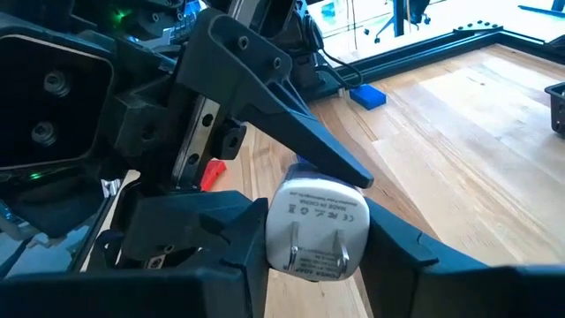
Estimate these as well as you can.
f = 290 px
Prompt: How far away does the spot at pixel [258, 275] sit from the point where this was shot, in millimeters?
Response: The spot at pixel [258, 275] sits about 76 mm away.

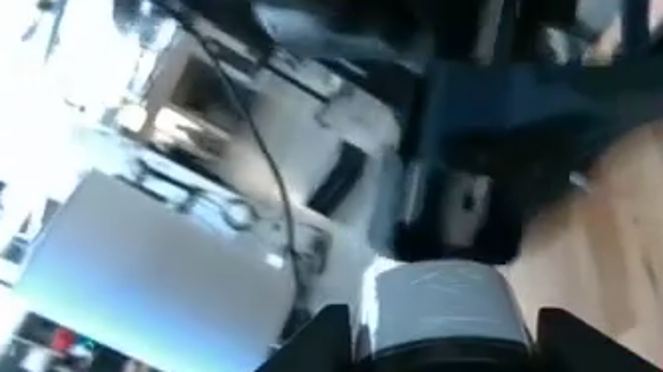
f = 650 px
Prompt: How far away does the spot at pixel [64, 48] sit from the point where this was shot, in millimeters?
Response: The spot at pixel [64, 48] sits about 4188 mm away.

